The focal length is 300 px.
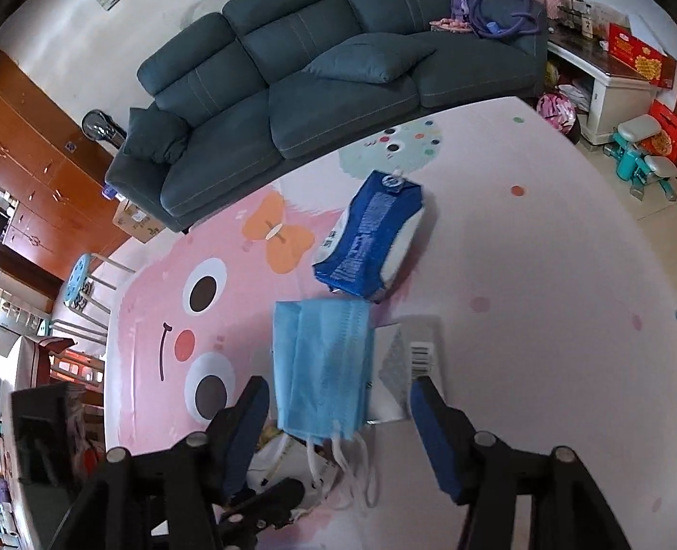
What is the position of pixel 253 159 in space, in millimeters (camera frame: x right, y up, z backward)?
(-326, 454, -1042)

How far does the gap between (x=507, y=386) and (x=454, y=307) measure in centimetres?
6.4

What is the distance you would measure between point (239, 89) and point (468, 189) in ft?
4.887

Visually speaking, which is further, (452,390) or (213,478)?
(452,390)

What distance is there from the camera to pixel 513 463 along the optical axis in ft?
0.193

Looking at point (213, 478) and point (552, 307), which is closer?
point (213, 478)

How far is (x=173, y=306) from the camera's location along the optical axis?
295mm

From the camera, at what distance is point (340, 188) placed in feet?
0.912

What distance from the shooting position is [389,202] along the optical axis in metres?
0.198

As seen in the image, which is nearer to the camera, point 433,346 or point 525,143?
point 433,346

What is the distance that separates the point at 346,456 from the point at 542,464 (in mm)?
137

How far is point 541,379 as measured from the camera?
14.4cm

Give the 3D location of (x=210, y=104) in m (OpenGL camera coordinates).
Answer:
(-0.665, 0.917, -1.242)

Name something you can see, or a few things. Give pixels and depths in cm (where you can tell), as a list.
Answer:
- blue stool [83, 282]
- wooden cabinet [28, 167]
- packet [410, 363]: 16.1 cm
- mask [322, 368]: 15.8 cm
- dark teal sofa [315, 81]: 100.6 cm

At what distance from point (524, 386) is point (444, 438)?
11.3 cm

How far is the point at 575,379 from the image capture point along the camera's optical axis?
5.26 inches

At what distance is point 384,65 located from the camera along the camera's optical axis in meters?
0.776

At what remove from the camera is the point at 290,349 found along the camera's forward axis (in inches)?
6.43
